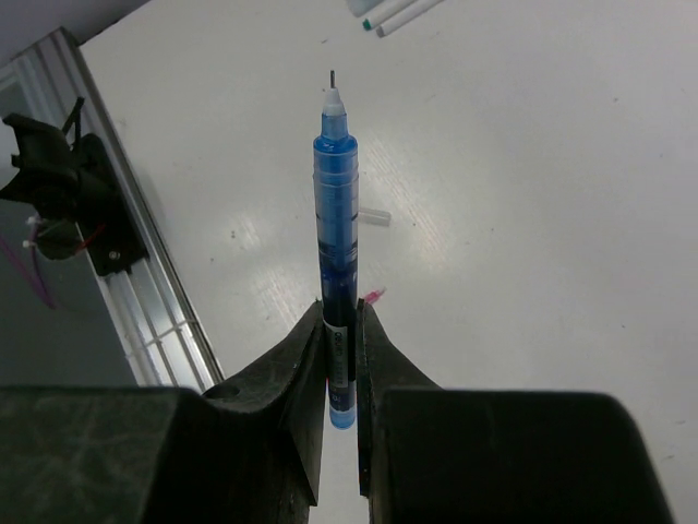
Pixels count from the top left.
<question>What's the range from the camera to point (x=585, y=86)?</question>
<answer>about 49.3 centimetres</answer>
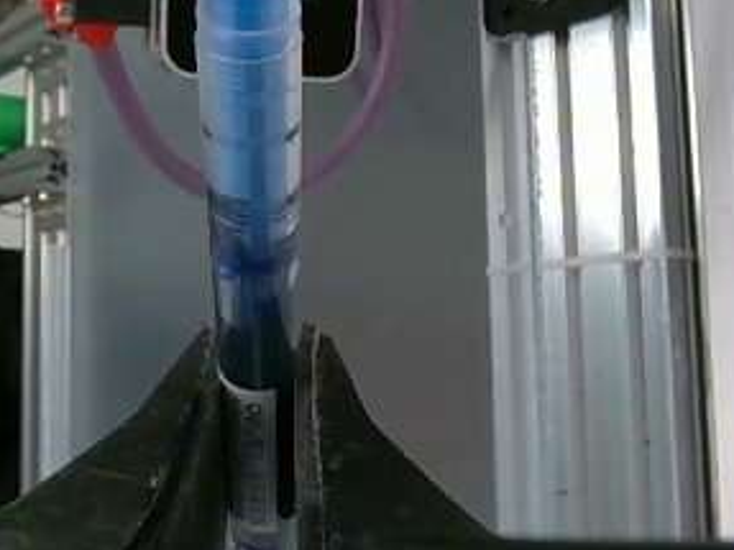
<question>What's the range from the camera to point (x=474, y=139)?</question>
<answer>about 48.2 centimetres</answer>
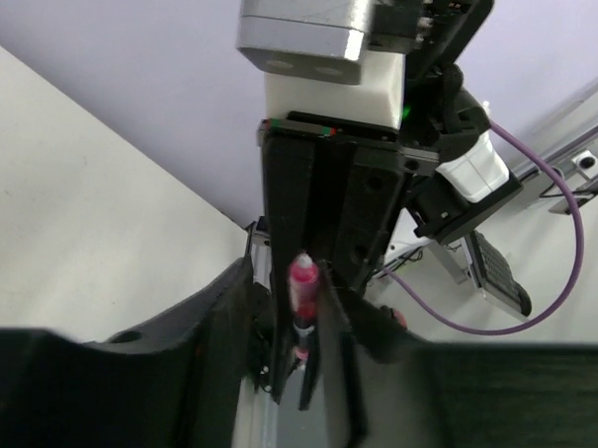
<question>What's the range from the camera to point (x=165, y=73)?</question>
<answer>about 70.7 centimetres</answer>
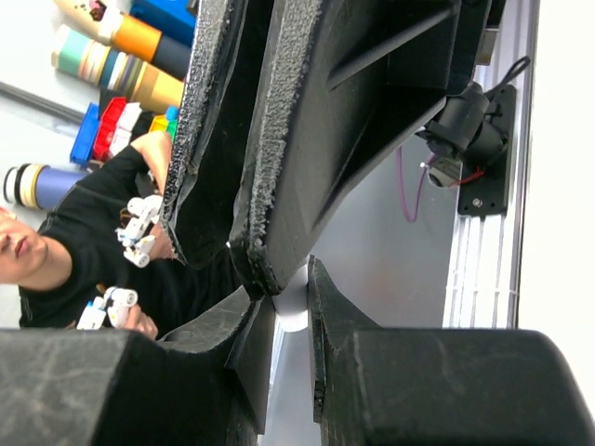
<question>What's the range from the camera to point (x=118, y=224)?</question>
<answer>about 93.7 centimetres</answer>
